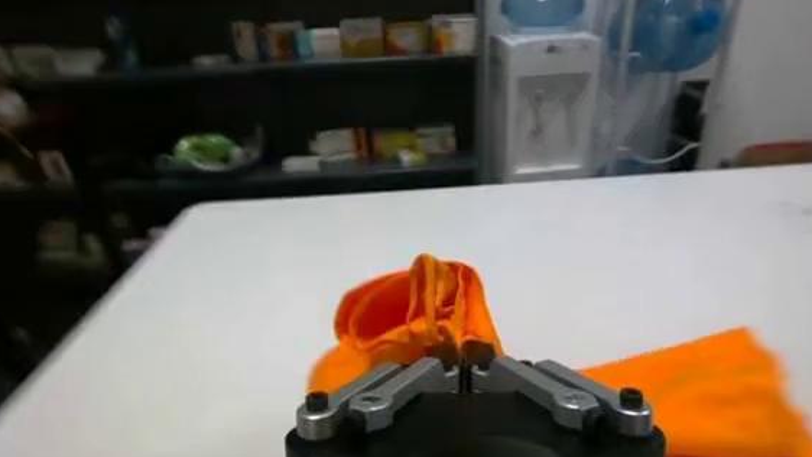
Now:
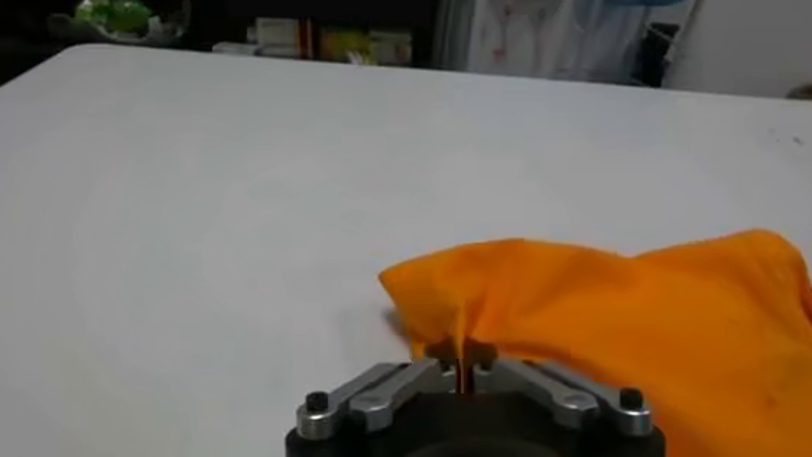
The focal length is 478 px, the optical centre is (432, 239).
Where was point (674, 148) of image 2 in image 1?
[682, 236]
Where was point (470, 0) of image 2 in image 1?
[502, 93]
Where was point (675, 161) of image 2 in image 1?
[683, 250]
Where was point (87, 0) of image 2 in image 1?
[183, 141]
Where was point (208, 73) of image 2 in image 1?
[288, 216]
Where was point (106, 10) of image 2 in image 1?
[197, 147]
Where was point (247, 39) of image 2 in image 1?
[311, 151]
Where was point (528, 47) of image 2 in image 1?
[562, 123]
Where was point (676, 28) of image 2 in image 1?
[707, 83]
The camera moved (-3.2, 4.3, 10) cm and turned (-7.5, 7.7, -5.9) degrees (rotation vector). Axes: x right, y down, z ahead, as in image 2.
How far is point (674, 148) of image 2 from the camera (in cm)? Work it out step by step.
Same point in image 1: (682, 236)
Lens distortion: small
Corrected for the turn = (682, 236) rotated by (7.5, -7.7, 5.9) degrees = (609, 196)
Parallax in x = 609 − 674 = -65 px
Pixels from centre = 609 − 432 = 177 px
Depth = (focal length × move right − pixels from centre × move ahead) / parallax = (478 × (-3.2) − 177 × 10) / (-65) = (-1529.6 − 1770) / (-65) = -3299.6 / (-65) = 50.8 cm
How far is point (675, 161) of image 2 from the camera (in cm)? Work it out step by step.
Same point in image 1: (683, 250)
Lens distortion: small
Corrected for the turn = (683, 250) rotated by (7.5, -7.7, 5.9) degrees = (607, 210)
Parallax in x = 607 − 675 = -68 px
Pixels from centre = 607 − 432 = 175 px
Depth = (focal length × move right − pixels from centre × move ahead) / parallax = (478 × (-3.2) − 175 × 10) / (-68) = (-1529.6 − 1750) / (-68) = -3279.6 / (-68) = 48.2 cm
